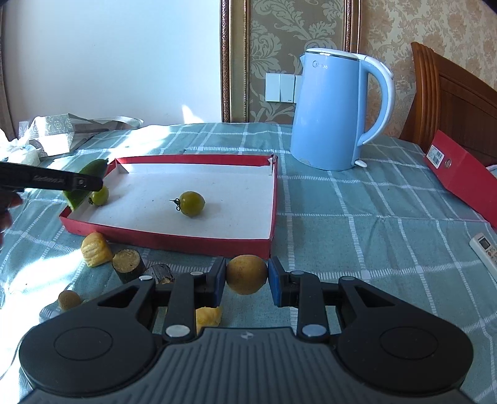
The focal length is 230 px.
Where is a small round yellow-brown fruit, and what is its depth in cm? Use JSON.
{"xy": [246, 274], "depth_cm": 12.3}
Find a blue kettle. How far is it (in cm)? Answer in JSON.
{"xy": [332, 112], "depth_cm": 37.7}
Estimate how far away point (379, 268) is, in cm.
24.6
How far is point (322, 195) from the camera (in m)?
0.365
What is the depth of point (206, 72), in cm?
64.2
